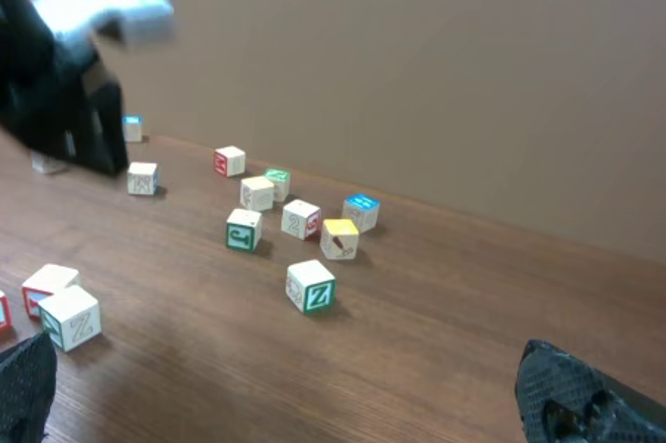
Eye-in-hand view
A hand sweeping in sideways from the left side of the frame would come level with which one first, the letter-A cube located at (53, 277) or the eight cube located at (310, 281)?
the letter-A cube

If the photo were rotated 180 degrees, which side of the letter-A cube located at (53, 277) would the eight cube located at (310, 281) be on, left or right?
left

